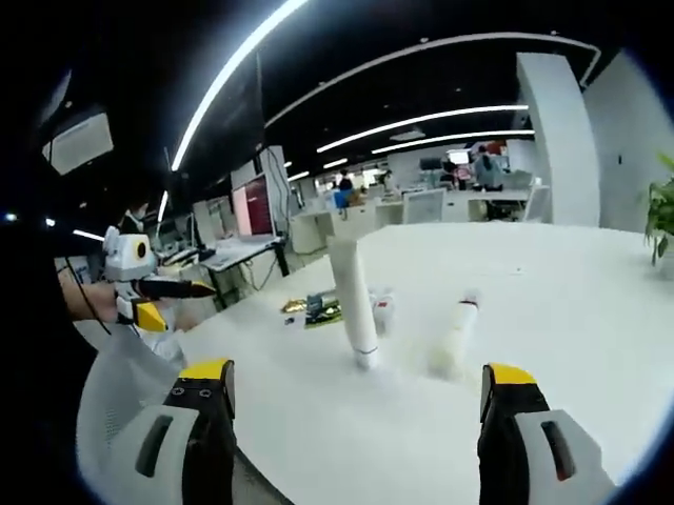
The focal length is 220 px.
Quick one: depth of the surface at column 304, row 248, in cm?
403 cm.
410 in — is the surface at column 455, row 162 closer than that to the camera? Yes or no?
Yes.
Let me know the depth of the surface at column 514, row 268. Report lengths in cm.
45 cm.
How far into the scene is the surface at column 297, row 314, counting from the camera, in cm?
49 cm.
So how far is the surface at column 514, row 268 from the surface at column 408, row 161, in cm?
594 cm.
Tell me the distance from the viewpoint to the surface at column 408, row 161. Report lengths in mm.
5547 mm.
